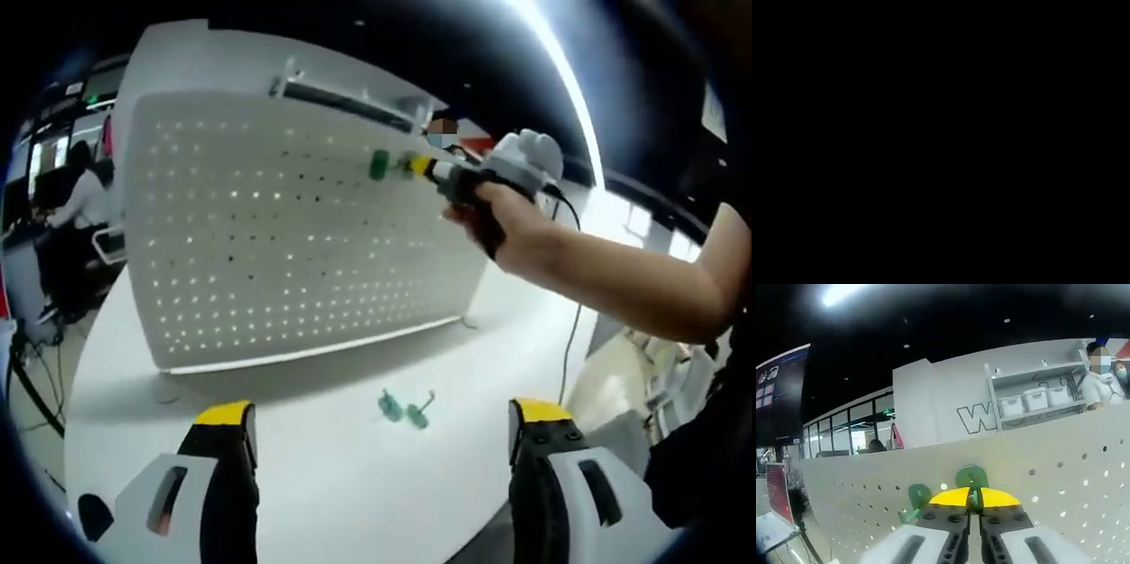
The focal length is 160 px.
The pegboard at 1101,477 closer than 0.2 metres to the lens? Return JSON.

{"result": true}

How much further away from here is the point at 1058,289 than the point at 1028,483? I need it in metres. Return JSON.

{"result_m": 1.09}

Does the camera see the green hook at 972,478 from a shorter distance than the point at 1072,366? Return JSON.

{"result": true}

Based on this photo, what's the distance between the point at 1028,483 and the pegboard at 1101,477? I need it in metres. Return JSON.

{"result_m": 0.08}

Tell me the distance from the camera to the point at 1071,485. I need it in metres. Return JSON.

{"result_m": 0.10}

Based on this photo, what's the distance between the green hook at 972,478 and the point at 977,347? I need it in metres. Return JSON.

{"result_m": 2.98}

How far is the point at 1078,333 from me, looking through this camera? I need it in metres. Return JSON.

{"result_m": 1.99}

